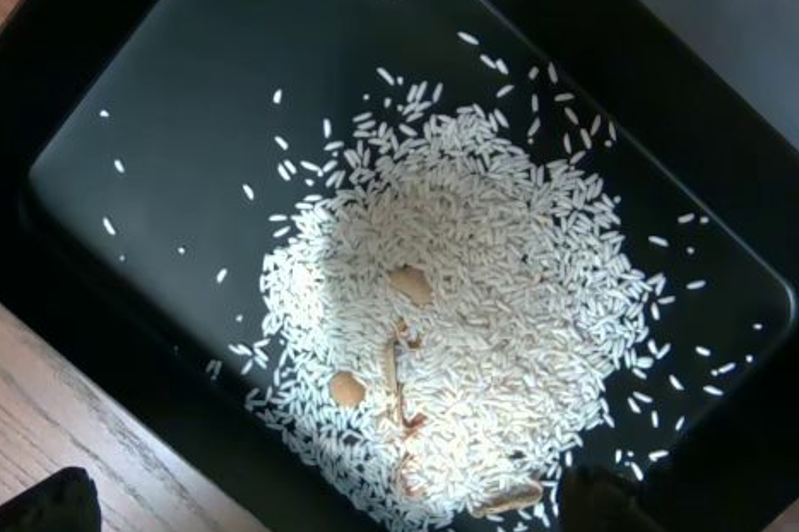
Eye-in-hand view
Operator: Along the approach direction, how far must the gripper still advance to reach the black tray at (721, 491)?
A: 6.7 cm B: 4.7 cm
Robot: A
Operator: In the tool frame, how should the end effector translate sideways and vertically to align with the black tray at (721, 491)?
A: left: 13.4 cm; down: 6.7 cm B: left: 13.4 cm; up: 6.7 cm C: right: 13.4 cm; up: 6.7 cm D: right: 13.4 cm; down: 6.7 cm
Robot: D
